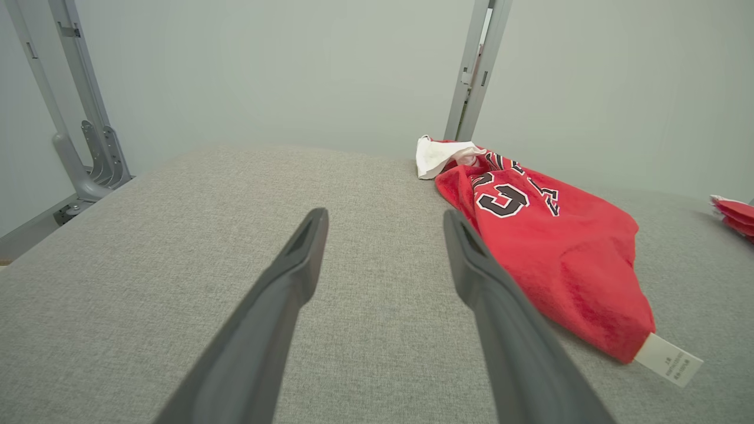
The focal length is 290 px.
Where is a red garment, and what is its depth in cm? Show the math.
Pixel: (556, 233)
Edge pixels: (441, 173), (648, 303)
Apparent size = √((648 - 441)² + (303 - 173)²) = 244 px
Physical size ≈ 24.2 cm
Depth = focal length × physical size / apparent size = 290 × 24.2 / 244 = 28.8 cm
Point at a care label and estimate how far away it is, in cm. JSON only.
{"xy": [661, 357], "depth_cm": 19.2}
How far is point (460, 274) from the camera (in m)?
0.085
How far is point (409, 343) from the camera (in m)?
0.214
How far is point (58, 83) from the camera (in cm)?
72.8
